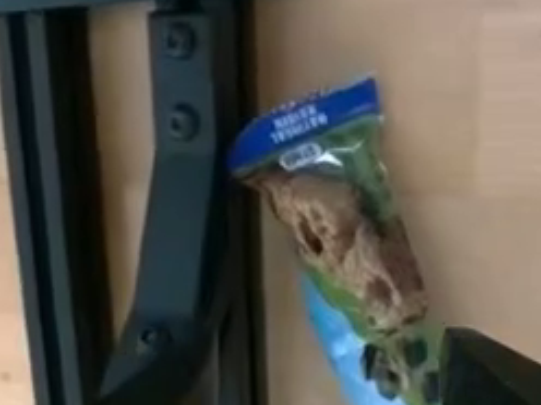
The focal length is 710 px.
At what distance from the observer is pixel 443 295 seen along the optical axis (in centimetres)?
19.7

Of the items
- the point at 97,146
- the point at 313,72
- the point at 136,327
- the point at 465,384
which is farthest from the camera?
the point at 97,146

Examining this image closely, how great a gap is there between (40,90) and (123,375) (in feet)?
0.295

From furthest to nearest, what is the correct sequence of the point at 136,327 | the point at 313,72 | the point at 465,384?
the point at 313,72 → the point at 136,327 → the point at 465,384

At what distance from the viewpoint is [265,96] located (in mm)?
204

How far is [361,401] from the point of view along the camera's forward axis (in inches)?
7.50

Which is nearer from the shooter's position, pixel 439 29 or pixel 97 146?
pixel 439 29

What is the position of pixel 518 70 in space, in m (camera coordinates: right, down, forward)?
(0.061, -0.032, 0.179)

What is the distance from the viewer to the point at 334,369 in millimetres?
195

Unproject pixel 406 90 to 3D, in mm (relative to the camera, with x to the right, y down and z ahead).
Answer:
(36, -29, 189)

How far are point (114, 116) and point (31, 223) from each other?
0.139 ft

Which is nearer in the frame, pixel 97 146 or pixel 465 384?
pixel 465 384

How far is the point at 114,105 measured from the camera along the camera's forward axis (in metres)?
0.221

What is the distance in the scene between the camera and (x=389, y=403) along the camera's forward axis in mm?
187

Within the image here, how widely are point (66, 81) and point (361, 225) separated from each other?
99mm

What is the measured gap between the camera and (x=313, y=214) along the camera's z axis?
0.181 m

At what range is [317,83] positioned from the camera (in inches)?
7.78

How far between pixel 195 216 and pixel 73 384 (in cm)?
8.6

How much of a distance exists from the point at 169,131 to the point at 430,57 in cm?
7.0

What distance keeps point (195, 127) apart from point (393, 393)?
87mm

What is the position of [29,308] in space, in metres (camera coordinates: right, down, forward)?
(-0.079, 0.035, 0.227)

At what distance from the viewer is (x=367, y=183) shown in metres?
0.181

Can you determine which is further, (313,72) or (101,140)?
(101,140)
